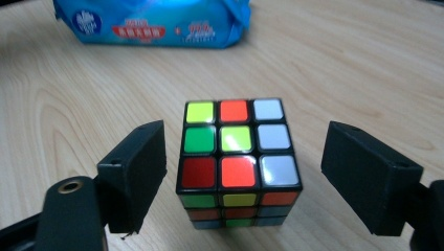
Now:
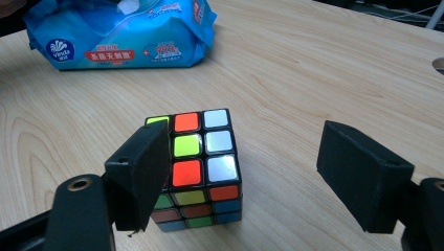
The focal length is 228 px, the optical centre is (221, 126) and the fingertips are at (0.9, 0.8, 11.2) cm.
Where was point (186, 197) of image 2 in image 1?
[235, 199]
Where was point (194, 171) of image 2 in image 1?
[246, 171]
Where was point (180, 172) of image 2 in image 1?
[230, 170]
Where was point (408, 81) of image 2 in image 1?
out of view
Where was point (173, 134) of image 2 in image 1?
[218, 124]
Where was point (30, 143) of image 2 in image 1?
[54, 117]
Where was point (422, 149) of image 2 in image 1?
out of view
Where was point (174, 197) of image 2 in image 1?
[221, 198]
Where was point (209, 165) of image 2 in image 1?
[264, 165]
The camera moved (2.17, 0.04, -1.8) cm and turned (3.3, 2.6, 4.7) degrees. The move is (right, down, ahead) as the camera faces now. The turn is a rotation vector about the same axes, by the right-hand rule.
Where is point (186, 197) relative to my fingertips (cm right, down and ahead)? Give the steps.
In image 1: (235, 199)
Lens distortion: small
With the camera's turn undone = (235, 199) rotated by (-3.3, -2.6, -4.7) degrees = (231, 213)
Disparity in x = 231 - 186 = 45 px
Pixels from centre = 231 - 221 = 10 px
Depth = (focal length × move right - pixels from centre × move ahead) / disparity = (228 × 2.17 - 10 × (-1.8)) / 45 = (494.76 - (-18)) / 45 = 512.76 / 45 = 11.4 cm
Right of the camera = (x - centre x) × depth / focal length = (186 - 221) × 11.4 / 228 = -1.8 cm
Down from the camera = (y - centre y) × depth / focal length = (197 - 126) × 11.4 / 228 = 3.5 cm
From the fingertips = (right, down, depth) - fingertips = (-1.8, 3.5, 11.4) - (0.9, 0.8, 11.2) = (-2.7, 2.7, 0.2) cm
Would the fingertips close on that exact spot? no
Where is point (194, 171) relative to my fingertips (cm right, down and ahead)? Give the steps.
In image 1: (246, 171)
Lens distortion: small
With the camera's turn undone = (246, 171) rotated by (-3.3, -2.6, -4.7) degrees = (240, 183)
Disparity in x = 240 - 194 = 46 px
Pixels from centre = 240 - 221 = 19 px
Depth = (focal length × move right - pixels from centre × move ahead) / disparity = (228 × 2.17 - 19 × (-1.8)) / 46 = (494.76 - (-34.2)) / 46 = 528.96 / 46 = 11.5 cm
Right of the camera = (x - centre x) × depth / focal length = (194 - 221) × 11.5 / 228 = -1.4 cm
Down from the camera = (y - centre y) × depth / focal length = (171 - 126) × 11.5 / 228 = 2.3 cm
From the fingertips = (right, down, depth) - fingertips = (-1.4, 2.3, 11.5) - (0.9, 0.8, 11.2) = (-2.3, 1.5, 0.3) cm
Would the fingertips close on that exact spot? maybe
